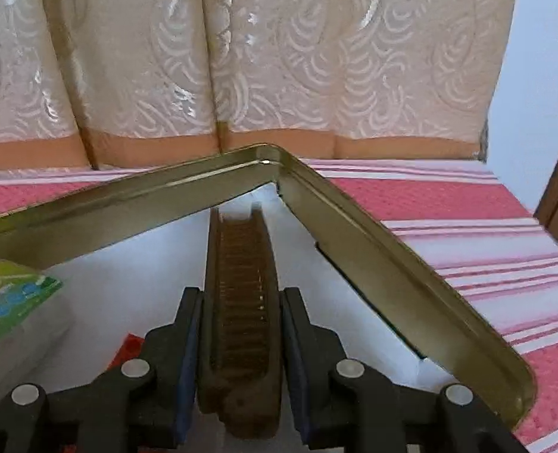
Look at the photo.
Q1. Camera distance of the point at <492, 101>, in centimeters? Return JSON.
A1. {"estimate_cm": 29.1}

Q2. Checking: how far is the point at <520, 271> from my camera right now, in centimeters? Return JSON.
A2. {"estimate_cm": 22.2}

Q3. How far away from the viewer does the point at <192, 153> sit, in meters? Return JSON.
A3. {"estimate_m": 0.281}

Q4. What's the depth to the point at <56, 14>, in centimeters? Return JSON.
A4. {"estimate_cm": 19.4}

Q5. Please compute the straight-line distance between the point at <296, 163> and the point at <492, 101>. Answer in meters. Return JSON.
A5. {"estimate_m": 0.227}

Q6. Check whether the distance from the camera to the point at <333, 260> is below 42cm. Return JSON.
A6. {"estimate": true}

